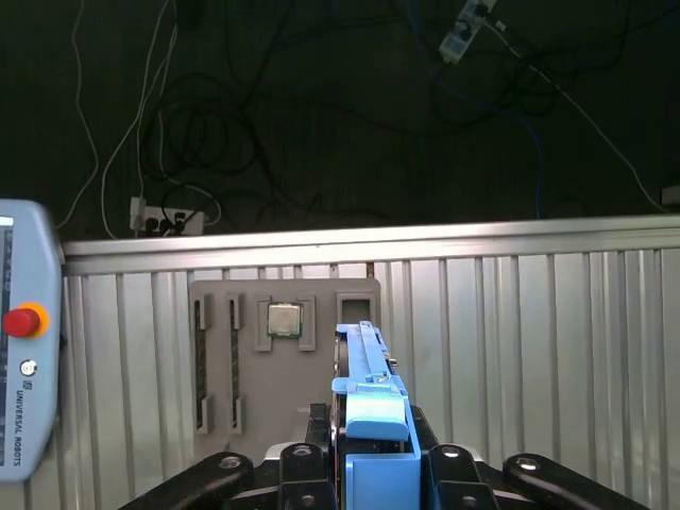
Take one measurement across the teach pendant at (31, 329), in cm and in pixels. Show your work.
Real span ≈ 28.6 cm
Endpoints: (31, 202), (31, 474)
Apparent span = 474 − 202 = 272 px
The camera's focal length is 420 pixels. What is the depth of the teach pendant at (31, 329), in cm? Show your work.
Depth = focal length × real span / apparent span = 420 × 28.6 / 272 = 44.2 cm
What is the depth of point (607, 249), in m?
0.463
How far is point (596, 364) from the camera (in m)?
0.468
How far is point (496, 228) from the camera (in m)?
0.462
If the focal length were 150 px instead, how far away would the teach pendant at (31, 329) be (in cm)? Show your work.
Depth = focal length × real span / apparent span = 150 × 28.6 / 272 = 15.8 cm
